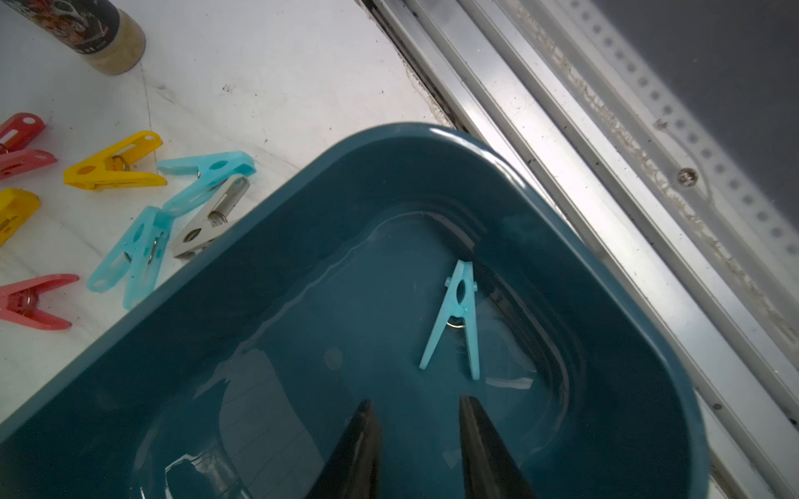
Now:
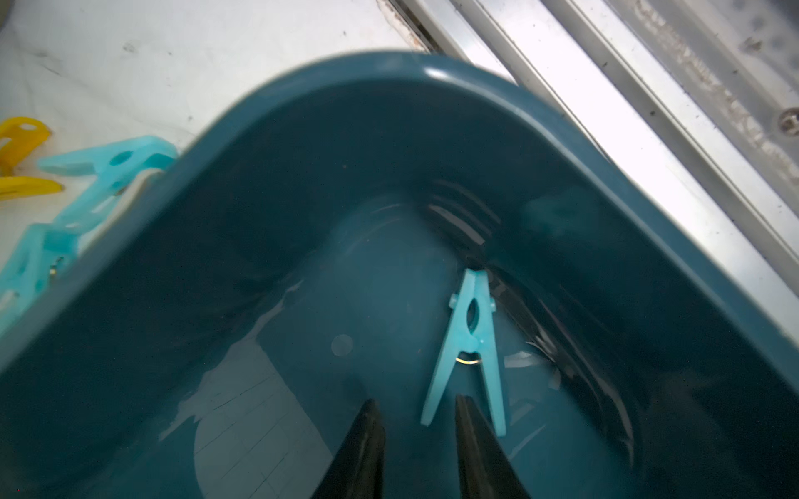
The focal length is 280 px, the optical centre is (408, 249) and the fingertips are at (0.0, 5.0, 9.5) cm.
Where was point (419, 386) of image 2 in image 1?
[419, 343]
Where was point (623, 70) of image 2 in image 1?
[576, 133]
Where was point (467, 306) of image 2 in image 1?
[457, 285]
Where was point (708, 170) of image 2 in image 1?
[633, 206]
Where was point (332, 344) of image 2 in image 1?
[357, 305]
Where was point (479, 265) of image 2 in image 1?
[467, 258]
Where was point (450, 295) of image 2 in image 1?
[445, 278]
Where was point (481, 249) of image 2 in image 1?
[470, 248]
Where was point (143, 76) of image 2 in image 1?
[235, 109]
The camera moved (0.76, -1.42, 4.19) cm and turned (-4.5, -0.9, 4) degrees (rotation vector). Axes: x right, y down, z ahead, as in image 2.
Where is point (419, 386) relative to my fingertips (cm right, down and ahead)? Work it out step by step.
In image 1: (419, 343)
Lens distortion: small
With the camera's turn undone = (419, 343) rotated by (4.5, 0.9, -4) degrees = (429, 318)
Shift in y = 318 - 386 = -68 px
Pixels from centre = 318 - 249 = 69 px
Depth = (focal length * move down - pixels from centre * move ahead) / shift = (280 * (-1.42) - 69 * 4.19) / (-68) = (-397.6 - 289.11) / (-68) = -686.71 / (-68) = 10.1 cm
Right of the camera ≈ 0.4 cm
Down from the camera ≈ 4.6 cm
From the fingertips = (right, down, depth) - fingertips = (0.4, 4.6, 10.1) - (0.0, 5.0, 9.5) = (0.4, -0.4, 0.6) cm
Would closing now pinch that exact spot? maybe
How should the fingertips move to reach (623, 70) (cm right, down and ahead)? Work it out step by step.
In image 1: (576, 133)
Lens distortion: small
With the camera's turn undone = (576, 133) rotated by (4.5, 0.9, -4) degrees = (579, 93)
Shift in x = 579 - 623 = -44 px
Pixels from centre = 579 - 408 = 171 px
Depth = (focal length * move right - pixels from centre * move ahead) / shift = (280 * 0.76 - 171 * 4.19) / (-44) = (212.8 - 716.49) / (-44) = -503.69 / (-44) = 11.4 cm
Right of the camera ≈ 8.7 cm
Down from the camera ≈ -6.8 cm
From the fingertips = (right, down, depth) - fingertips = (8.7, -6.8, 11.4) - (0.0, 5.0, 9.5) = (8.7, -11.8, 1.9) cm
Would closing now pinch that exact spot? no
